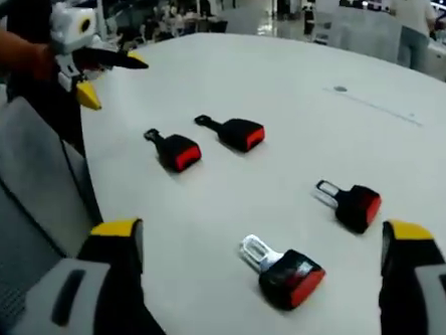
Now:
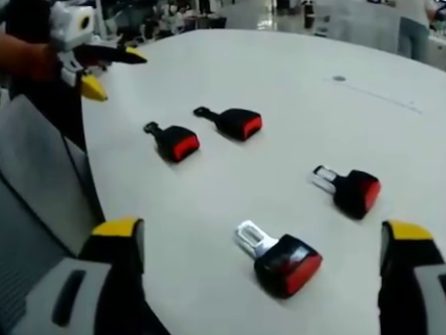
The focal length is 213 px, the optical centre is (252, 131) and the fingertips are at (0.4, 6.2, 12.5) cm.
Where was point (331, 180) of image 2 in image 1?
[334, 195]
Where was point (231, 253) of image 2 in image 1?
[235, 266]
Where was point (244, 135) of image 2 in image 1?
[247, 146]
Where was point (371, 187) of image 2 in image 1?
[372, 202]
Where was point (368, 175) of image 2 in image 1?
[369, 190]
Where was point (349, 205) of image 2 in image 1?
[350, 220]
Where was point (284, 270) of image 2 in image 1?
[288, 284]
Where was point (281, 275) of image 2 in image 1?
[286, 288]
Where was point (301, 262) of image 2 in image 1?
[305, 276]
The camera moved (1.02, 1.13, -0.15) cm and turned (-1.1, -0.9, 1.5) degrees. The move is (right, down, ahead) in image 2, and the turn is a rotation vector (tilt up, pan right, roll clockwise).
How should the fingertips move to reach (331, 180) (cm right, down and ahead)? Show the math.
Match in image 1: (334, 195)
Lens distortion: too large to triangulate
Depth ≈ 24.5 cm
Right of the camera ≈ 9.8 cm
Down from the camera ≈ 6.0 cm
From the fingertips = (right, down, depth) - fingertips = (9.8, 6.0, 24.5) - (0.4, 6.2, 12.5) = (9.4, -0.2, 12.0) cm
Between the fingers? no
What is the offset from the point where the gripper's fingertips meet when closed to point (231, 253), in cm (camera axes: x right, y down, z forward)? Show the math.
Match in image 1: (235, 266)
Lens distortion: large, but it mostly cancels out here
Corrected for the turn = (235, 266) rotated by (1.1, 0.9, -1.5) degrees = (242, 261)
Parallax in x = 242 - 231 = 11 px
Pixels from centre = 242 - 252 = -10 px
Depth = (focal length · move right - pixels from centre · move ahead) / parallax = (213 · 1.02 - (-10) · (-0.15)) / 11 = (217.26 - 1.5) / 11 = 215.76 / 11 = 19.6 cm
Right of the camera ≈ -2.2 cm
Down from the camera ≈ 12.7 cm
From the fingertips = (right, down, depth) - fingertips = (-2.2, 12.7, 19.6) - (0.4, 6.2, 12.5) = (-2.6, 6.5, 7.1) cm
Between the fingers? no
